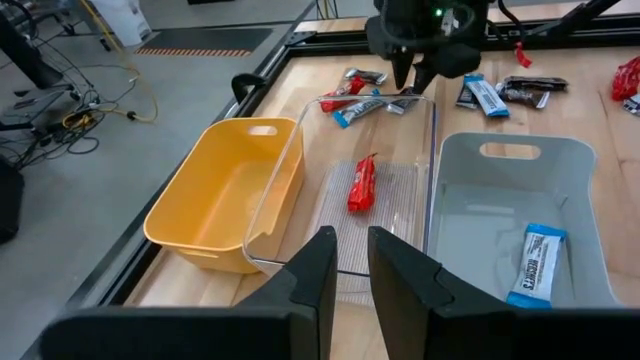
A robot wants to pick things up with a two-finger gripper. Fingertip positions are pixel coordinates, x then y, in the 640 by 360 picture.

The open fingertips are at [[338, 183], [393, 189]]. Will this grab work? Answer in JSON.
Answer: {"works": true}

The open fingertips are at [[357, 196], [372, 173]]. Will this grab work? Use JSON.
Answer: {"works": false, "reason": "too_narrow"}

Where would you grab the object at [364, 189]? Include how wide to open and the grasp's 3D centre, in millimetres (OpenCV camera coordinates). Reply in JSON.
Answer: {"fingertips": [[347, 186], [383, 189]], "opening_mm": 48, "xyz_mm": [54, 7, 421]}

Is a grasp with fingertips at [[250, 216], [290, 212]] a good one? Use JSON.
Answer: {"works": true}

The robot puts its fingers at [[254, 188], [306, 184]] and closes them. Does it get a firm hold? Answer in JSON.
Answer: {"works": true}

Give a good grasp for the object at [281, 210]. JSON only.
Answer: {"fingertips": [[247, 212], [297, 206]]}

